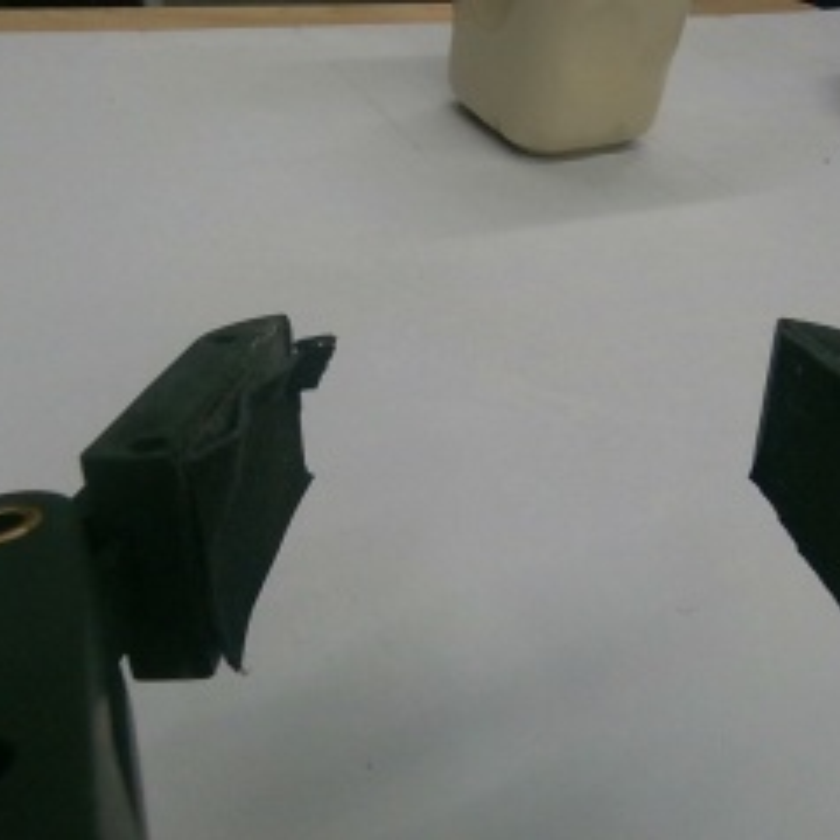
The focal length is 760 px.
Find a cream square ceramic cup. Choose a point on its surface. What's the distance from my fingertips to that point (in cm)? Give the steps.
Where the fingertips would meet: at (527, 387), depth ~ 10.8 cm
Cream square ceramic cup: at (558, 64), depth ~ 30.1 cm
Forward = object depth - fingertip depth = 30.1 - 10.8 = 19.3 cm
Right of the fingertips ~ 2.1 cm
Down from the fingertips ~ -13.7 cm
Straight-line distance = sqrt(forward**2 + right**2 + down**2) = sqrt(19.3**2 + 2.1**2 + (-13.7)**2) = 23.8 cm
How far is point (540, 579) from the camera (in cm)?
17.3
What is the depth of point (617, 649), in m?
0.163
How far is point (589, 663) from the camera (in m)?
0.159
